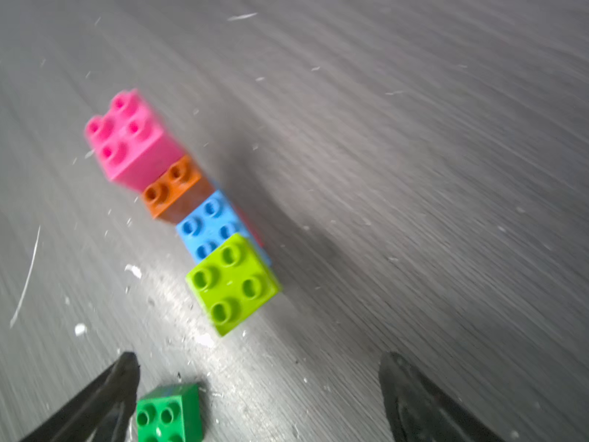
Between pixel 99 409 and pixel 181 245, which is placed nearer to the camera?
pixel 99 409

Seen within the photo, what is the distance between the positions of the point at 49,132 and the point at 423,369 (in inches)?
14.11

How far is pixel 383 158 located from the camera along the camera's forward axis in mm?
169

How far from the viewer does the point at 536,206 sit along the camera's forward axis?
0.15 metres

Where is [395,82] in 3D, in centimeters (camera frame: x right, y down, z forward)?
(6.8, -8.8, 17.8)

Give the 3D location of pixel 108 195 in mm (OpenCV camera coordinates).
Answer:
(-159, -21, 196)

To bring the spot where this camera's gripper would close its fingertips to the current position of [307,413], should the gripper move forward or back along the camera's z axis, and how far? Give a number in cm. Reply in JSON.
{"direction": "forward", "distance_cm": 5.1}

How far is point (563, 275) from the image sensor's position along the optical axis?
0.14 m

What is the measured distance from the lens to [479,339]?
0.14 meters

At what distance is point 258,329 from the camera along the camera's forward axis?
0.16 meters

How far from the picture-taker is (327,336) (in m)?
0.15

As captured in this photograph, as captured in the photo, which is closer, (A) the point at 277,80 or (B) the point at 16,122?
(A) the point at 277,80

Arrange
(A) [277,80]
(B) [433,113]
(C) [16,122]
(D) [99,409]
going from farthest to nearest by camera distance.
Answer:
1. (C) [16,122]
2. (A) [277,80]
3. (B) [433,113]
4. (D) [99,409]

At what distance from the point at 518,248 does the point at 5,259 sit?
0.39 m

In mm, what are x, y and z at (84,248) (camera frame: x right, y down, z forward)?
(-176, 21, 190)

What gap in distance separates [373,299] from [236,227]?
3.58 inches

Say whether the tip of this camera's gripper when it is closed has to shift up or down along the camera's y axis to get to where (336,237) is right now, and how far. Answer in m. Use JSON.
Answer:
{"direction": "up", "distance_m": 0.042}

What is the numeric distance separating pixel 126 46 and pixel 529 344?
0.37 meters

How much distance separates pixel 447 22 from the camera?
0.18m

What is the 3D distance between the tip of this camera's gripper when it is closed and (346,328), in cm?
7.0

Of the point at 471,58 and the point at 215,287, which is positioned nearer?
the point at 215,287

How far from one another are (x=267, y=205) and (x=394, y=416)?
0.407ft

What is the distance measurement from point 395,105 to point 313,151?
0.06m

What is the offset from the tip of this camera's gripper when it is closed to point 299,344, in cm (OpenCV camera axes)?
(1.2, 2.0, 5.9)

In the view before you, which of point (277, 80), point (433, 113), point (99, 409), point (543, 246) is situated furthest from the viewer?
point (277, 80)

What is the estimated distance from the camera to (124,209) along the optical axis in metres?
0.19

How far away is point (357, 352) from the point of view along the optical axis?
14.8cm
